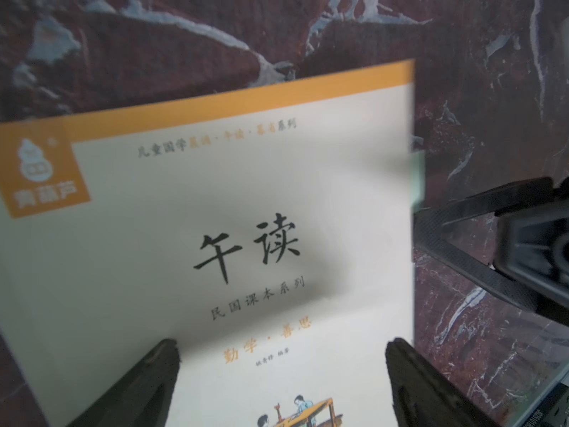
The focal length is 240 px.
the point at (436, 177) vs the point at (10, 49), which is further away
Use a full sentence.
Checking the point at (436, 177) against the point at (10, 49), the farther from the camera turns out to be the point at (436, 177).
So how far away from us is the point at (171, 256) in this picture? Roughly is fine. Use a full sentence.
The point at (171, 256) is at a depth of 92 mm.
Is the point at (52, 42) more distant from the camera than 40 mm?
yes
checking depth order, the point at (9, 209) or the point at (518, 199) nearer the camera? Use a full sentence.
Between the point at (9, 209) and the point at (518, 199), the one more in the foreground is the point at (9, 209).
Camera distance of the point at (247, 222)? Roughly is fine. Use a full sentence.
Relative to the camera, the point at (247, 222) sits at a depth of 104 mm.
